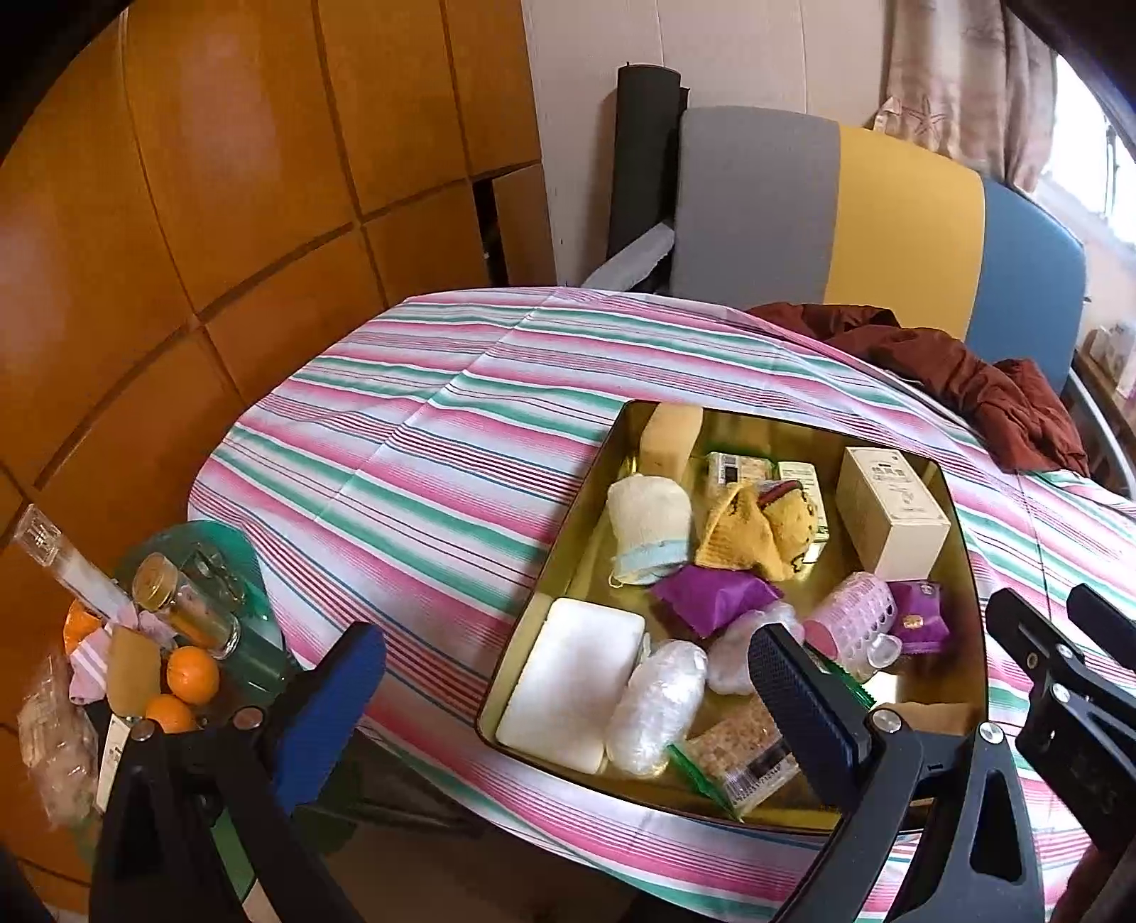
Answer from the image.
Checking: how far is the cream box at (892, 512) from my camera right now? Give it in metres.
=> Its depth is about 0.213 m.
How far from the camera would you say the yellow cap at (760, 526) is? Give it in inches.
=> Approximately 8.9 in.
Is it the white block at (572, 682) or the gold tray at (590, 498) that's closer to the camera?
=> It looks like the white block is nearer.
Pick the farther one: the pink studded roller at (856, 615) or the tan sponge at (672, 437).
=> Probably the tan sponge.
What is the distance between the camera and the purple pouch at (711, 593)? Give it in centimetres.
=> Roughly 22.9 cm from the viewpoint.
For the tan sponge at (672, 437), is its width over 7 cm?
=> No.
